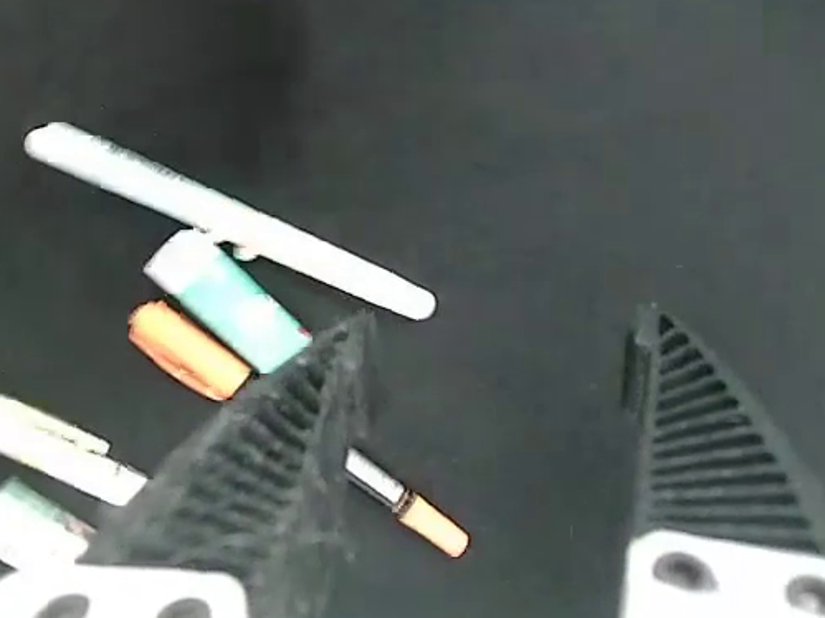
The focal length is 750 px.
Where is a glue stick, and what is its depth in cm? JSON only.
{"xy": [225, 303], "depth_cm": 25.3}
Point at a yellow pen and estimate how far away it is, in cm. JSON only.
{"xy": [14, 423], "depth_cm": 23.8}
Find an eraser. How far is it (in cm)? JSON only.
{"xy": [25, 524], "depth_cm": 22.9}
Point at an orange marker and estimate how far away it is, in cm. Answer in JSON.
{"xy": [189, 354], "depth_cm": 24.7}
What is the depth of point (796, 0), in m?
0.34
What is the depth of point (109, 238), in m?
0.25
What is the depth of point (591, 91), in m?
0.31
